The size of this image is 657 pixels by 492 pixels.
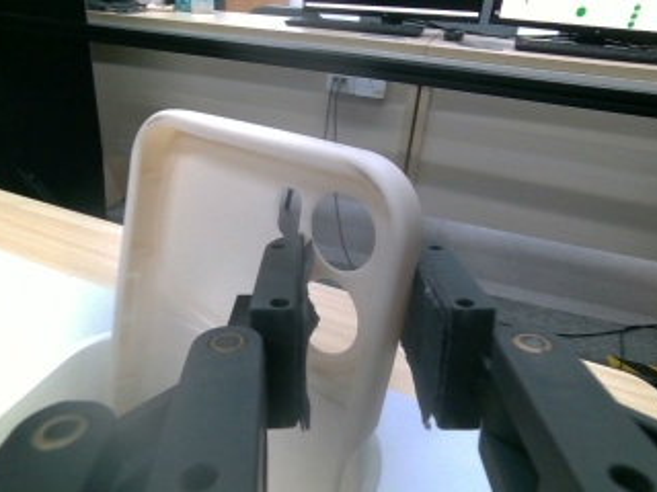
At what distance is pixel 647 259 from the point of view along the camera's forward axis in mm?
1262

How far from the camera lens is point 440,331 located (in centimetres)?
7.5

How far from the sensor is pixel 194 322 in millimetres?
127

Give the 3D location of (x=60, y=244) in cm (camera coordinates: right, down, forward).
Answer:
(-23.6, -0.1, 38.4)

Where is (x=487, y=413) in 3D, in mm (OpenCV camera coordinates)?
(26, 28, 75)

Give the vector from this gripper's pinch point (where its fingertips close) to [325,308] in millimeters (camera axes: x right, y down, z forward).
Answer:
(-7, 40, 221)

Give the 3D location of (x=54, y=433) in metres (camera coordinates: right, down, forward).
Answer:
(-0.033, 0.023, 0.053)

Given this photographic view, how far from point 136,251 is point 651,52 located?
4.906 feet

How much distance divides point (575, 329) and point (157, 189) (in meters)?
1.609

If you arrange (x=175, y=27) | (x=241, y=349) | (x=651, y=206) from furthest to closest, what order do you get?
(x=651, y=206) > (x=175, y=27) > (x=241, y=349)

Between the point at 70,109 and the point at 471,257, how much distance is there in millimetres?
1351

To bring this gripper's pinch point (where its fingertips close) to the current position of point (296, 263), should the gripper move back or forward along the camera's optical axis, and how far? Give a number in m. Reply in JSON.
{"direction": "back", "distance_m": 0.024}

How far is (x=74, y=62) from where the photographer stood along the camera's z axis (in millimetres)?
1127

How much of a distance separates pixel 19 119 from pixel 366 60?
3.536 ft

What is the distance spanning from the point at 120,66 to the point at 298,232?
1.670 m

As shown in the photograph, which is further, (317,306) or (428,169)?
(428,169)

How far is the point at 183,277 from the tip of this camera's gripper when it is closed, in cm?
4.9

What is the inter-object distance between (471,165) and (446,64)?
477 millimetres

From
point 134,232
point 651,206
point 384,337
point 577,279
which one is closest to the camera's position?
point 384,337

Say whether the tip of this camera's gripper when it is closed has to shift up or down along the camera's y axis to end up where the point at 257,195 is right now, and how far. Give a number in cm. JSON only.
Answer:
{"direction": "up", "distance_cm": 1.8}

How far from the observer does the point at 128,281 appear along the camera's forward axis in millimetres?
124

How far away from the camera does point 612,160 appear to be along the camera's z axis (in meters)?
1.170

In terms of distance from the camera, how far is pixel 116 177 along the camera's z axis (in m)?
1.735

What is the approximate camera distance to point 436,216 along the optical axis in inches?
55.45

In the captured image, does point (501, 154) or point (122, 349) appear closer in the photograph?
point (122, 349)

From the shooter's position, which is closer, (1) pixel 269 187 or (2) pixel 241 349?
(2) pixel 241 349

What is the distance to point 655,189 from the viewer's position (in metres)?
1.171
